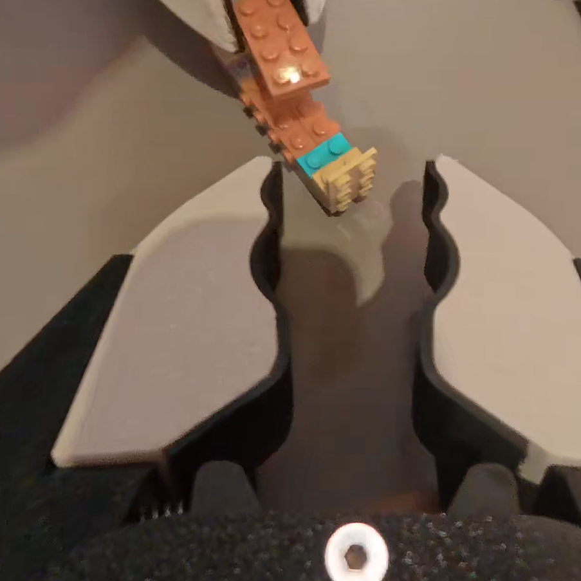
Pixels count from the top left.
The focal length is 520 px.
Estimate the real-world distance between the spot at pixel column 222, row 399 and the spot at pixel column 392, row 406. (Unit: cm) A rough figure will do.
~9 centimeters

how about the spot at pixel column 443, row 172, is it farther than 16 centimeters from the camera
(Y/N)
N

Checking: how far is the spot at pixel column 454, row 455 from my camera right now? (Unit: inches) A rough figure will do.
~3 inches

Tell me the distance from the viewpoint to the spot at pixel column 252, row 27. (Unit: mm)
~130 millimeters

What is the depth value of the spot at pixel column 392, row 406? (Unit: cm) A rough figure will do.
~15 centimeters

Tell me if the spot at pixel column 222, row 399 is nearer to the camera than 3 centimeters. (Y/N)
N

